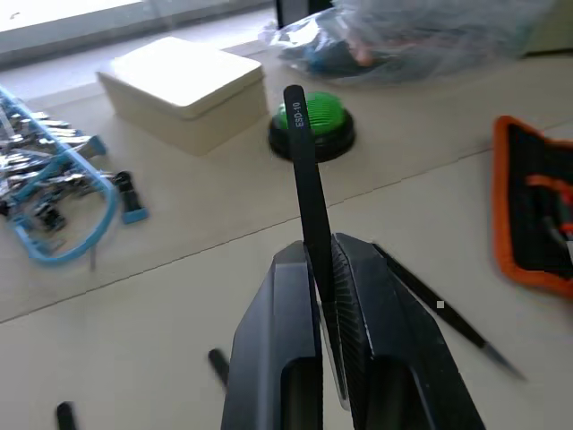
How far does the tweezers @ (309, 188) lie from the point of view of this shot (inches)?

4.0

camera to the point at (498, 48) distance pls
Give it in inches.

15.3

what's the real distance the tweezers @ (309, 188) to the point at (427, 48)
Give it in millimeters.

354

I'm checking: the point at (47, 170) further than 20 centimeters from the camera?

yes

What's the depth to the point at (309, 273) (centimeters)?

7.4

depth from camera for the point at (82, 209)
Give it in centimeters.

29.6

